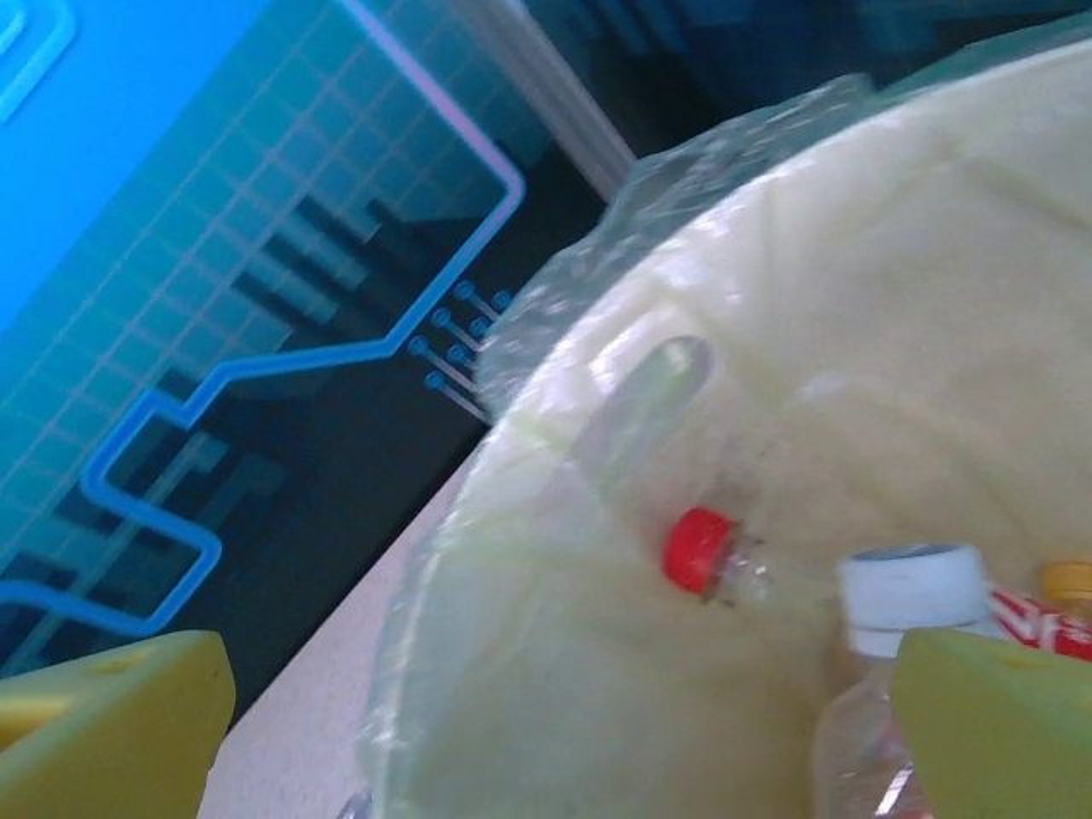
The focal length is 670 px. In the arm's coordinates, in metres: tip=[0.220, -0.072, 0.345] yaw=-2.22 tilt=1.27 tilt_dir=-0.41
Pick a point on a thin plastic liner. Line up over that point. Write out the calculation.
Thin plastic liner: pixel (563, 325)
Spot straight below the gripper: (850, 805)
Gap right in the picture ≈ -0.023 m
Gap up in the picture ≈ 0.119 m
Picture right, in the arm's axes = (cos(yaw), sin(yaw)) = (cos(-2.22), sin(-2.22)) = (-0.605, -0.797)
Picture up, in the arm's axes = (-sin(yaw), cos(yaw)) = (0.797, -0.605)
Move = gap right × picture right + gap up × picture up = -0.023 × (-0.605, -0.797) + 0.119 × (0.797, -0.605) = (0.109, -0.054) m
New position = tip + move = (0.220, -0.072) + (0.109, -0.054) = (0.329, -0.126) m
Length of the move = √(0.109² + (-0.054)²) = 0.122 m
Lined up to begin with (within 0.02 m)? 0.122 ≥ 0.02, so no
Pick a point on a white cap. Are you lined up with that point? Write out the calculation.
White cap: pixel (905, 598)
Spot straight below the gripper: (850, 805)
Gap right in the picture ≈ 0.033 m
Gap up in the picture ≈ 0.033 m
Picture right, in the arm's axes = (cos(yaw), sin(yaw)) = (cos(-2.22), sin(-2.22)) = (-0.605, -0.797)
Picture up, in the arm's axes = (-sin(yaw), cos(yaw)) = (0.797, -0.605)
Move = gap right × picture right + gap up × picture up = 0.033 × (-0.605, -0.797) + 0.033 × (0.797, -0.605) = (0.006, -0.046) m
New position = tip + move = (0.220, -0.072) + (0.006, -0.046) = (0.226, -0.118) m
Length of the move = √(0.006² + (-0.046)²) = 0.046 m
Lined up (within 0.02 m)? 0.046 ≥ 0.02, so no
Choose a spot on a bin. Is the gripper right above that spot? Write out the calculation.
Bin: pixel (563, 563)
Spot straight below the gripper: (850, 805)
Gap right in the picture ≈ -0.059 m
Gap up in the picture ≈ 0.071 m
Picture right, in the arm's axes = (cos(yaw), sin(yaw)) = (cos(-2.22), sin(-2.22)) = (-0.605, -0.797)
Picture up, in the arm's axes = (-sin(yaw), cos(yaw)) = (0.797, -0.605)
Move = gap right × picture right + gap up × picture up = -0.059 × (-0.605, -0.797) + 0.071 × (0.797, -0.605) = (0.092, 0.004) m
New position = tip + move = (0.220, -0.072) + (0.092, 0.004) = (0.312, -0.068) m
Length of the move = √(0.092² + 0.004²) = 0.092 m
Lined up (within 0.02 m)? 0.092 ≥ 0.02, so no
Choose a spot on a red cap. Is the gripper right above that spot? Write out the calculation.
Red cap: pixel (697, 550)
Spot straight below the gripper: (850, 805)
Gap right in the picture ≈ -0.031 m
Gap up in the picture ≈ 0.084 m
Picture right, in the arm's axes = (cos(yaw), sin(yaw)) = (cos(-2.22), sin(-2.22)) = (-0.605, -0.797)
Picture up, in the arm's axes = (-sin(yaw), cos(yaw)) = (0.797, -0.605)
Move = gap right × picture right + gap up × picture up = -0.031 × (-0.605, -0.797) + 0.084 × (0.797, -0.605) = (0.086, -0.026) m
New position = tip + move = (0.220, -0.072) + (0.086, -0.026) = (0.306, -0.098) m
Length of the move = √(0.086² + (-0.026)²) = 0.090 m
Lined up (within 0.02 m)? 0.090 ≥ 0.02, so no
